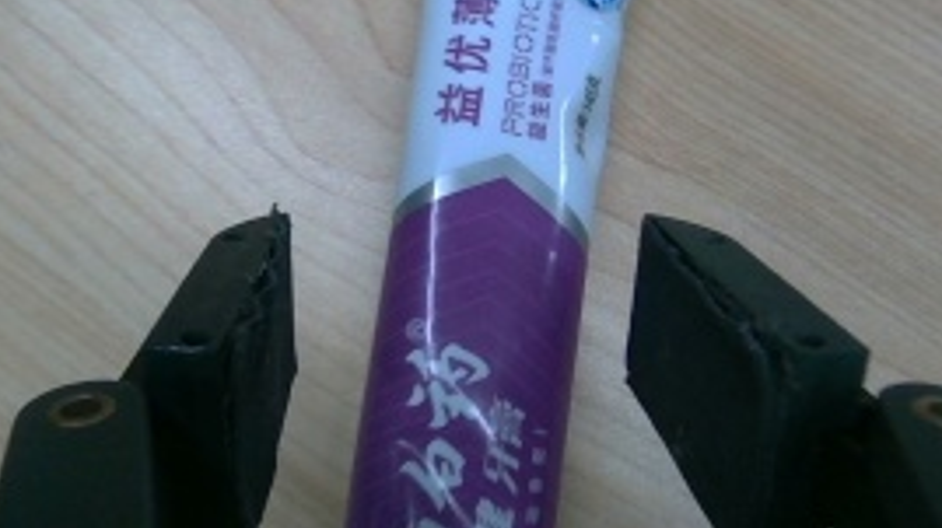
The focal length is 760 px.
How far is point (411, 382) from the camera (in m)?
0.120
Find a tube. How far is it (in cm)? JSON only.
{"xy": [453, 498], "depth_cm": 11.6}
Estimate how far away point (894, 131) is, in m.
0.150
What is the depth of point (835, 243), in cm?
14.5
